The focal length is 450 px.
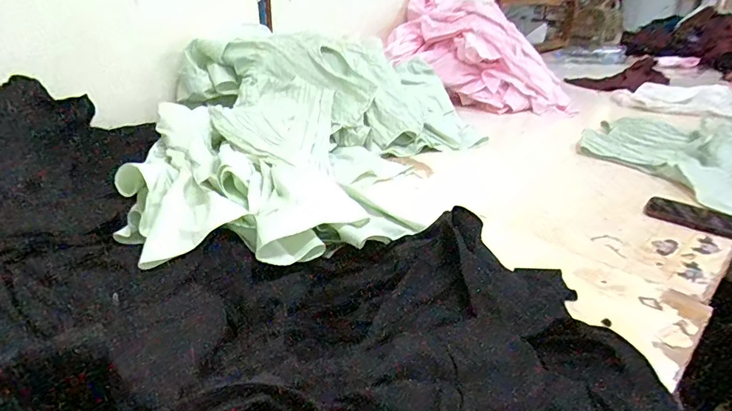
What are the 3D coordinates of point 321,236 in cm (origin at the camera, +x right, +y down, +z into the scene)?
(-6.2, 4.3, 62.3)

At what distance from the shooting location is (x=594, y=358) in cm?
50.3

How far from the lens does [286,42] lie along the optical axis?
113.1 centimetres

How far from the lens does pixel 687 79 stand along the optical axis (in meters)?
2.296

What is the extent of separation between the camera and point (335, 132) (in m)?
1.020

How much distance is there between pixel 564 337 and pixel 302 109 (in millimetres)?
716

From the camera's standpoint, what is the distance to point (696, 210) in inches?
33.30

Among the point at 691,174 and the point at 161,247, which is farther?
the point at 691,174

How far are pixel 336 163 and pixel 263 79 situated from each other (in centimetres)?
29.5

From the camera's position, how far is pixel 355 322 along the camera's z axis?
19.99 inches

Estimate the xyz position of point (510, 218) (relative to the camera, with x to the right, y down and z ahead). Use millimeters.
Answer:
(262, 23, 808)

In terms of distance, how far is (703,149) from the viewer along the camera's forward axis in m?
1.076

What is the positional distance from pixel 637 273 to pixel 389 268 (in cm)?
39.6

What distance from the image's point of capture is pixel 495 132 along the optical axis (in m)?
1.228

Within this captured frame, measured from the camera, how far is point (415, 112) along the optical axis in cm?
113.4

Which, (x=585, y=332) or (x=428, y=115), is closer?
(x=585, y=332)

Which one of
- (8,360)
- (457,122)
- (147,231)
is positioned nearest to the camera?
(8,360)

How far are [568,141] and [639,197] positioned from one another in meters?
0.289

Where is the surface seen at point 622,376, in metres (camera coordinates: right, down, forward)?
(0.280, 0.186, 0.488)

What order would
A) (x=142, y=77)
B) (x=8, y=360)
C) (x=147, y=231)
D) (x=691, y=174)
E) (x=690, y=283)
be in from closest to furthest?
(x=8, y=360) < (x=147, y=231) < (x=690, y=283) < (x=691, y=174) < (x=142, y=77)

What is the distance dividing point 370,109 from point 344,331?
2.215 ft

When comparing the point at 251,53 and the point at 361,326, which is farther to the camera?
the point at 251,53

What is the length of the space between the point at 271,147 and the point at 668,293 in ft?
2.435
